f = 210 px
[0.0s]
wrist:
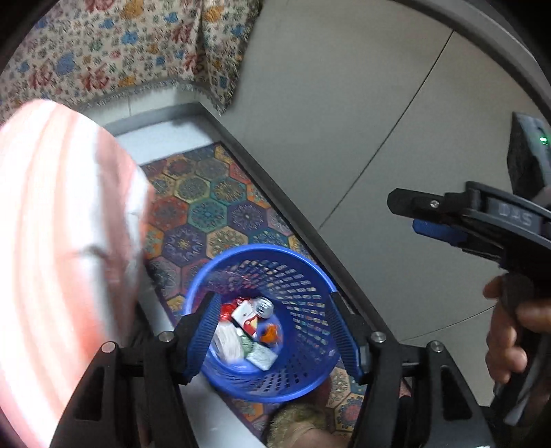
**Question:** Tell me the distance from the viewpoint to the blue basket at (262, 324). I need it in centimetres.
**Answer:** 46.8 cm

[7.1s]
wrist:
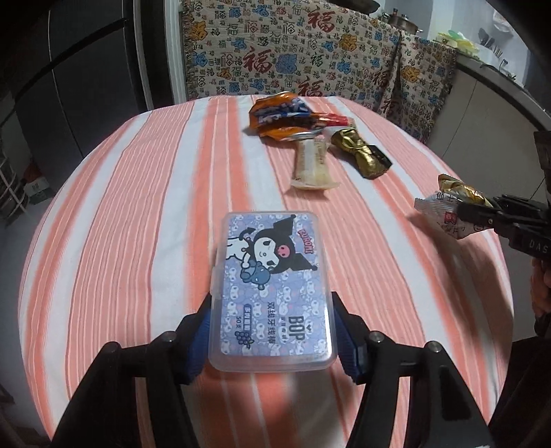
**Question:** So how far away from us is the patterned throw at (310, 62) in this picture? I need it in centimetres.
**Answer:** 65.1 cm

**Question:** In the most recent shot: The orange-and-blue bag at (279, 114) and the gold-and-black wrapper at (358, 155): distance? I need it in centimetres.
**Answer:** 10.7 cm

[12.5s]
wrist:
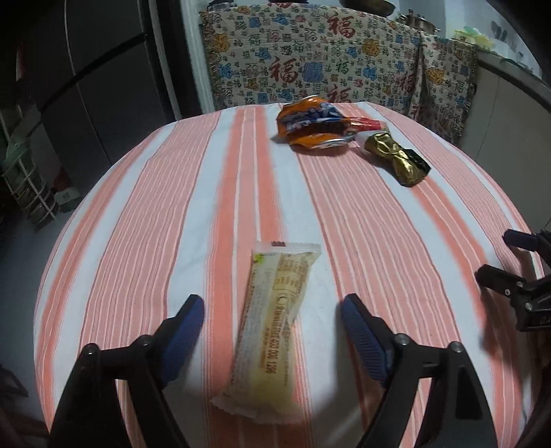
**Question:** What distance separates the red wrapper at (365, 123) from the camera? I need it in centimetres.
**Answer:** 22.8 cm

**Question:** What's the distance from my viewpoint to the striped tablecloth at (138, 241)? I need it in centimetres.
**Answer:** 15.7 cm

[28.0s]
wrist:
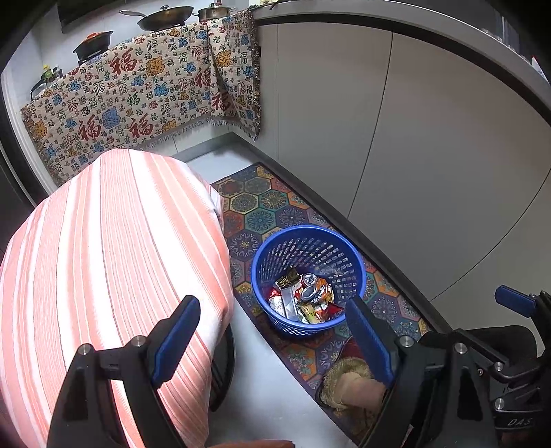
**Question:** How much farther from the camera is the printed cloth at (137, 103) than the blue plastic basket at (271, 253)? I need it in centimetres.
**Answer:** 15.6 cm

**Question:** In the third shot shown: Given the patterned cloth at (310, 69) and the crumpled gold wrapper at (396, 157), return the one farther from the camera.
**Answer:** The patterned cloth

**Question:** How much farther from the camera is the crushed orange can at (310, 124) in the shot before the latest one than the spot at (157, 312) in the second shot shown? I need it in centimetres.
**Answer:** 9.5 cm

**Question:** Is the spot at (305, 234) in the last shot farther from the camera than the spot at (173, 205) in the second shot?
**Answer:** Yes

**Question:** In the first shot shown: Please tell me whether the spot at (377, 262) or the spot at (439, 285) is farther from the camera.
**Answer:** The spot at (377, 262)

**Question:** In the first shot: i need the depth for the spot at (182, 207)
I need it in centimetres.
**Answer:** 63.4 cm

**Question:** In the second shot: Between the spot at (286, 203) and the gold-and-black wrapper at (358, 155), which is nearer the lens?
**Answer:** The spot at (286, 203)

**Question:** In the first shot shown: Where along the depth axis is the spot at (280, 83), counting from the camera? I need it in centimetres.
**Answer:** 45.1 cm

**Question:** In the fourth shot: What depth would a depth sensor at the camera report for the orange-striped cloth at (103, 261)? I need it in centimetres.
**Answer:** 19.5 cm

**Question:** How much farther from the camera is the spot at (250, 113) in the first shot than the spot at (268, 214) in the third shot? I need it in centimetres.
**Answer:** 43.9 cm

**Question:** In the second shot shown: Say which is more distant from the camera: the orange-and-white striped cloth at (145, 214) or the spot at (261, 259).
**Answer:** The orange-and-white striped cloth at (145, 214)

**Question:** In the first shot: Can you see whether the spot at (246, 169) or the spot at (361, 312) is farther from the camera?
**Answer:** The spot at (246, 169)

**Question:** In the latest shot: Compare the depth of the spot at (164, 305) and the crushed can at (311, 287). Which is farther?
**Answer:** The crushed can at (311, 287)

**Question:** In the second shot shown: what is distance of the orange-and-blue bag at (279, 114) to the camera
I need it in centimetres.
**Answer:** 22.5 cm

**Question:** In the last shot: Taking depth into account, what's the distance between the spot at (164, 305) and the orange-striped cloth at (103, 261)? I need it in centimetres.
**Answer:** 11.7 cm

